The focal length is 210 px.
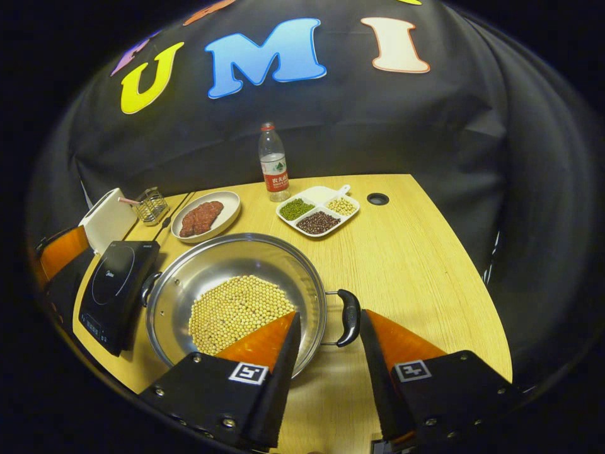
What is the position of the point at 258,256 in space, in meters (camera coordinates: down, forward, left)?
(0.052, 0.310, 0.069)

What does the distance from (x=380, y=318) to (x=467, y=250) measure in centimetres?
74.6

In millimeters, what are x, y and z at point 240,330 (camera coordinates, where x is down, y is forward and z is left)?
(162, 240, 92)

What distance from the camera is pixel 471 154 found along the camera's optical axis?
1.370ft

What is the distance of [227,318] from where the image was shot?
257mm

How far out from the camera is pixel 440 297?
238mm

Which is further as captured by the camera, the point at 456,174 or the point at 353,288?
the point at 456,174

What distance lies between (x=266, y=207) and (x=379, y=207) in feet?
0.919

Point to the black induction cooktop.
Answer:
[114, 286]

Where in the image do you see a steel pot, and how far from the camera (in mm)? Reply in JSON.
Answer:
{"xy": [224, 265], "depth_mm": 321}

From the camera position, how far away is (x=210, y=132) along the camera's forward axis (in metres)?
0.524

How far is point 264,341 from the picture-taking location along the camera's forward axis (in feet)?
0.332

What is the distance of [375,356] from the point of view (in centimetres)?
7.9

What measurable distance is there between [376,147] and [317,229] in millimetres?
348

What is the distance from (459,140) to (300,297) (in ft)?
2.084

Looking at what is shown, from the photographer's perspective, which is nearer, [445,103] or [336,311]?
[336,311]

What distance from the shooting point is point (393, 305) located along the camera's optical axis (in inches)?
9.86

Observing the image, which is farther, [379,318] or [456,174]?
[456,174]

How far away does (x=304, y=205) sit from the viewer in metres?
0.478
